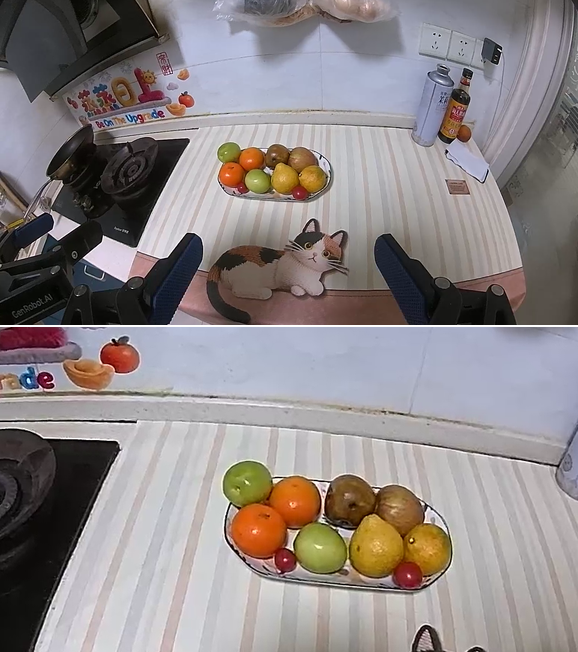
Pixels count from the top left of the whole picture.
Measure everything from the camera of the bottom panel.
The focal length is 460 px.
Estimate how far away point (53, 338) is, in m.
0.632
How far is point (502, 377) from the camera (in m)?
0.575
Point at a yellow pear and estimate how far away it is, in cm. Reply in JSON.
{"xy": [375, 545], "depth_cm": 47.2}
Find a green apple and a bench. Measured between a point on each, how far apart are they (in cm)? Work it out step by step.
Green apple: at (247, 482), depth ≈ 52.4 cm
Bench: at (153, 618), depth ≈ 49.0 cm
Difference in the image plane ≈ 18.3 cm
Depth difference = 52.4 - 49.0 = 3.4 cm
Total distance = √(difference in the image plane² + depth difference²) = √(18.3² + 3.4²) = 18.6 cm
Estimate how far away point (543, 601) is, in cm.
48.6
